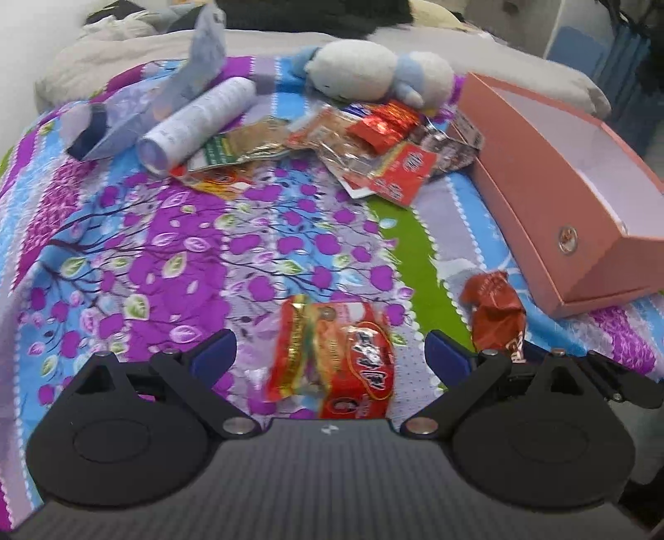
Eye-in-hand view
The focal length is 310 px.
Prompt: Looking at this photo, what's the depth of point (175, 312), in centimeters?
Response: Roughly 21.0 centimeters.

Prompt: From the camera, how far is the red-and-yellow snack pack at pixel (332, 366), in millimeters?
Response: The camera is 185 millimeters from the red-and-yellow snack pack at pixel (332, 366).

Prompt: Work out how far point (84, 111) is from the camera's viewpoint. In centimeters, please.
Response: Somewhere near 24.8 centimeters.

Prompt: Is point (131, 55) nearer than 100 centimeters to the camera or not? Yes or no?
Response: Yes

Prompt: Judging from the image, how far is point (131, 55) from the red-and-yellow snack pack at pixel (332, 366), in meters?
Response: 0.733 meters

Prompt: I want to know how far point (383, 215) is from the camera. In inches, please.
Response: It's 12.1 inches away.

